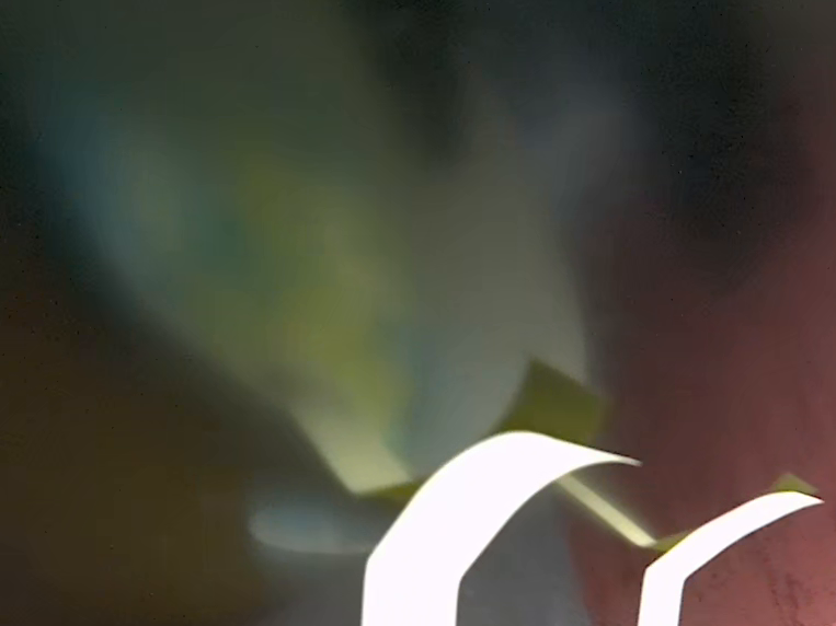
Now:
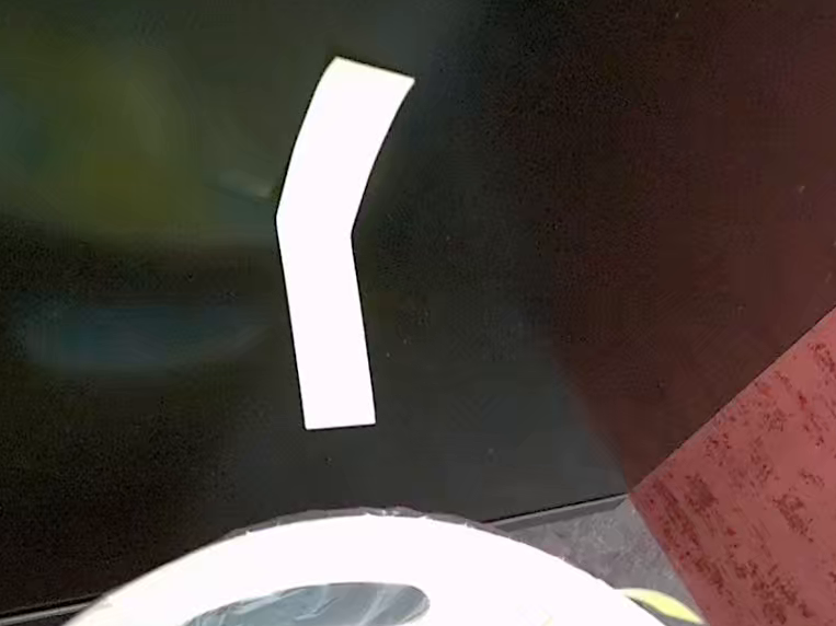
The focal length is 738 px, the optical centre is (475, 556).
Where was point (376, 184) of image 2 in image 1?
[734, 551]
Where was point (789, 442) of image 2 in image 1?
out of view
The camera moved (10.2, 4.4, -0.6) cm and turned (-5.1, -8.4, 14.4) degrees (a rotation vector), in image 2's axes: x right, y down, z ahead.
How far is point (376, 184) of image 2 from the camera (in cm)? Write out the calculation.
Same point in image 1: (734, 551)
Lens distortion: small, but non-square pixels can throw off triangulation
Depth by eye ≈ 16.4 cm
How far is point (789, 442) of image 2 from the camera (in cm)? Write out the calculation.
Same point in image 1: out of view, so can't triangulate
Depth by eye ≈ 72.7 cm
